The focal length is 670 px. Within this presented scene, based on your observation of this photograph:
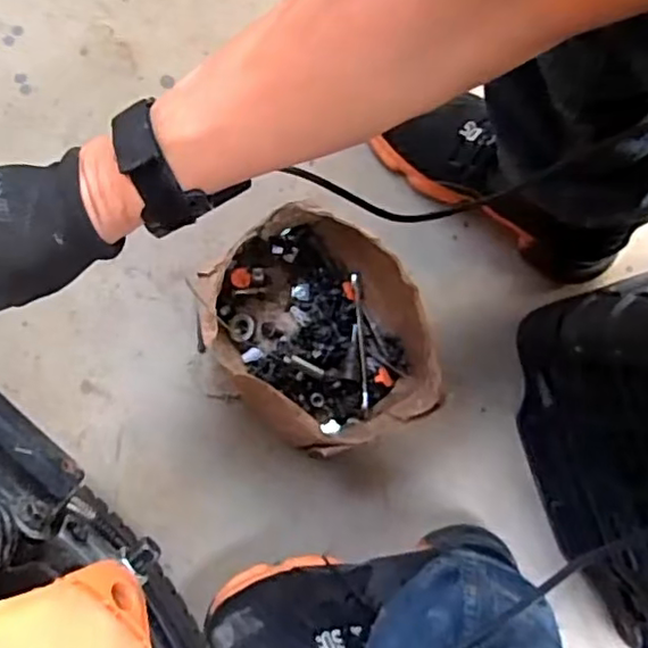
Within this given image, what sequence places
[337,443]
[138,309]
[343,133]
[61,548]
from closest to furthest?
[343,133] < [61,548] < [337,443] < [138,309]

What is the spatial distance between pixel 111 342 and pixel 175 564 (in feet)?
0.679

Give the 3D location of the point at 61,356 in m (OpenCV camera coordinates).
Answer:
(-0.252, 0.031, 0.605)

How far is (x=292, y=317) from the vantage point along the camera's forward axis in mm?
654

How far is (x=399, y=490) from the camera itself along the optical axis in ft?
2.171

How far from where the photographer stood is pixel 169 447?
24.41 inches

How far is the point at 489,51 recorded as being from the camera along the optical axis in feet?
0.987

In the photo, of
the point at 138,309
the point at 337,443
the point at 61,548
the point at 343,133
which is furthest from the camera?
the point at 138,309

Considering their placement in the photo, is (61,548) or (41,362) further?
(41,362)

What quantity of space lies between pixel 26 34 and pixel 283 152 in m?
0.478

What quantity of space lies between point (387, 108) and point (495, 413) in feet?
1.433

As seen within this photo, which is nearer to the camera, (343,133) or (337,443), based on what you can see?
(343,133)

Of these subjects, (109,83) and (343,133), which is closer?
(343,133)

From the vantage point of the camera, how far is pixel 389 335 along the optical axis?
0.666m

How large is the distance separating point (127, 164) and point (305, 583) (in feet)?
1.317

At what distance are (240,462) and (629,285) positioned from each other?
0.372 m

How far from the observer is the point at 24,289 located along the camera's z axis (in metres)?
0.328

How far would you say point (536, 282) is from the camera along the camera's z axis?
2.322 feet

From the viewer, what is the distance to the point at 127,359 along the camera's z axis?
62.0 cm

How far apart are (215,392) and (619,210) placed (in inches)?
14.47

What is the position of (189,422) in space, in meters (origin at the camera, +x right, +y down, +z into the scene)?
(-0.131, 0.091, 0.627)

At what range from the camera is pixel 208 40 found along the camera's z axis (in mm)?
675

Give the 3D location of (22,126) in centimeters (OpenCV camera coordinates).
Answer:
(-30.8, -20.1, 61.9)
